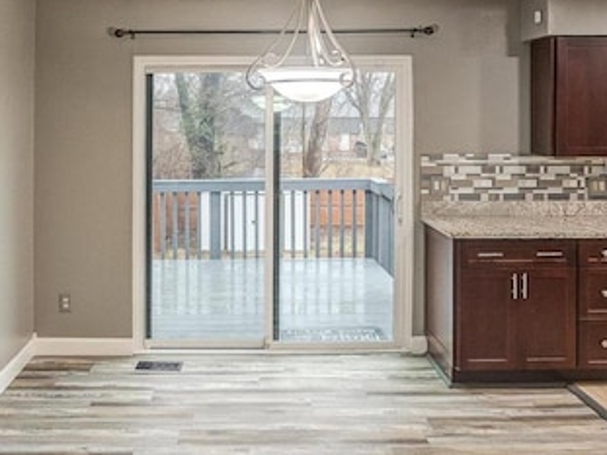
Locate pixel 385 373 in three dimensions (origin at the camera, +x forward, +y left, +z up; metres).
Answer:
(6.00, -0.50, -0.90)

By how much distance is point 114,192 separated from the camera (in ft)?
21.2

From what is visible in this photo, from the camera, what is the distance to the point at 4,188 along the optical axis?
18.5 ft

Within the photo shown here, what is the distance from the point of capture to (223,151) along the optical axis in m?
6.61

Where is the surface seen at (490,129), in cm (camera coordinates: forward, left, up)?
(644, -122, 64)

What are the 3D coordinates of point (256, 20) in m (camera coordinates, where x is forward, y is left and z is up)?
(6.40, 0.30, 1.34)

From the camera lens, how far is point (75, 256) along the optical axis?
6479mm

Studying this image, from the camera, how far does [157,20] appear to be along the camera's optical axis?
21.0 feet

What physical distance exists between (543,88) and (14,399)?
3668 mm

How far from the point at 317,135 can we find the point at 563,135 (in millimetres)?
1617

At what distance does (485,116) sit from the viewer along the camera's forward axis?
644 centimetres

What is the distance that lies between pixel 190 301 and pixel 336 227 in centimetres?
112

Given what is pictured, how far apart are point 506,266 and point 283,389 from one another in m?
1.46

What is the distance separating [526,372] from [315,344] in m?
1.52

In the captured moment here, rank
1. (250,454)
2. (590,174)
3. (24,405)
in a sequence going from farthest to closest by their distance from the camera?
1. (590,174)
2. (24,405)
3. (250,454)

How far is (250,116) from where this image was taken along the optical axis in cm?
659

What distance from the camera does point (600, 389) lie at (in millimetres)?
5611

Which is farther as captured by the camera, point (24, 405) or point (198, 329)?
point (198, 329)

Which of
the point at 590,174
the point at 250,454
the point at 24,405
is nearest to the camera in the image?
the point at 250,454

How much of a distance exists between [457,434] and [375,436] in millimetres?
403

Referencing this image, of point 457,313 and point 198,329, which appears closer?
point 457,313

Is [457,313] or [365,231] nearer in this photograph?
[457,313]

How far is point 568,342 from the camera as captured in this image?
571 centimetres
